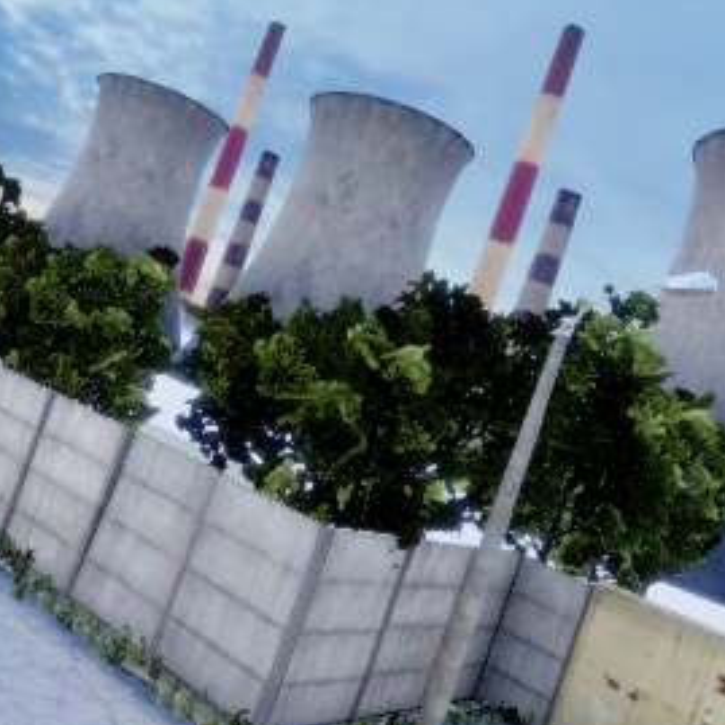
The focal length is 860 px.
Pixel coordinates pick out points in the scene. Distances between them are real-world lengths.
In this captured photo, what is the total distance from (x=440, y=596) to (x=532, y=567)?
369 centimetres

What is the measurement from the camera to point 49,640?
15.3m

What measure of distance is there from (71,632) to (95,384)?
791cm

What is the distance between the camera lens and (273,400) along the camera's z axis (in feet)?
67.2

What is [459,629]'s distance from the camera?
57.6 feet

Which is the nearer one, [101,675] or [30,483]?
[101,675]

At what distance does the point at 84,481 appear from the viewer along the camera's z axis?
18244 mm

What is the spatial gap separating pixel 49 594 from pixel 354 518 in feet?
21.5

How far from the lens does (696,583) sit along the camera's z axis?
247 ft

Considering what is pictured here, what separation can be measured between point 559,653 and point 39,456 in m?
12.9

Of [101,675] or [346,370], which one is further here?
[346,370]

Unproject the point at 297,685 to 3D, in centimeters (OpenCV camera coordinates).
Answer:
(-121, 568, 1530)

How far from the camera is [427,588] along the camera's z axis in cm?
1833

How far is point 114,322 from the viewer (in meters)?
21.5

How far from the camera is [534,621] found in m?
21.4

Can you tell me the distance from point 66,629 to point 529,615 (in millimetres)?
11069

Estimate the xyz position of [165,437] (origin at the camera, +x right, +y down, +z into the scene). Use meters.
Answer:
(-11.62, 4.39, 49.32)

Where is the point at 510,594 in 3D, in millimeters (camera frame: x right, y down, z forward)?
(3497, 5666, 21850)

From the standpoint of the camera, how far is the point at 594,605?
68.2 ft

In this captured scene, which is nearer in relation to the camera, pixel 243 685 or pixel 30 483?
pixel 243 685

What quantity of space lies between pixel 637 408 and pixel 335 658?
1324cm
